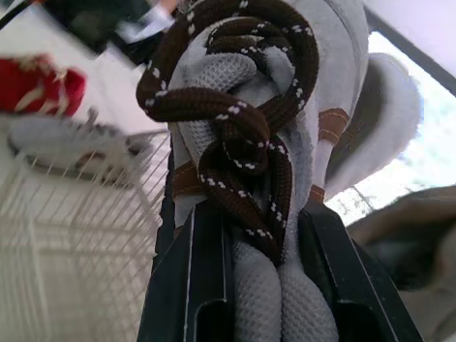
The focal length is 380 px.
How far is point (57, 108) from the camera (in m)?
0.452
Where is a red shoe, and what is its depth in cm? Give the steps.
Pixel: (25, 83)
Endpoints: (6, 111), (9, 58)
Size in the image = sqrt((9 - 6)^2 + (111 - 58)^2) = 53 px
True size: about 5.8 cm
Depth = focal length * true size / size in the image = 380 * 5.8 / 53 = 41.6 cm
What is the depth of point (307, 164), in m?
0.076
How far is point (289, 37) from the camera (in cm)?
7.1
